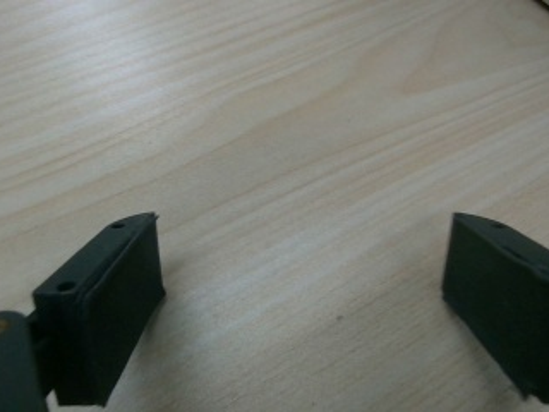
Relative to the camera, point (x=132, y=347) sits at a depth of 7 cm.
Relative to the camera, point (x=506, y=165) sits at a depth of 13 cm.
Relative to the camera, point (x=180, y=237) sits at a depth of 11 cm.
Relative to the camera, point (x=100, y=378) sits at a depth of 6 cm.
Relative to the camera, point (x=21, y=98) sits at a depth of 14 cm.
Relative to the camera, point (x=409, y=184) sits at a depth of 12 cm.
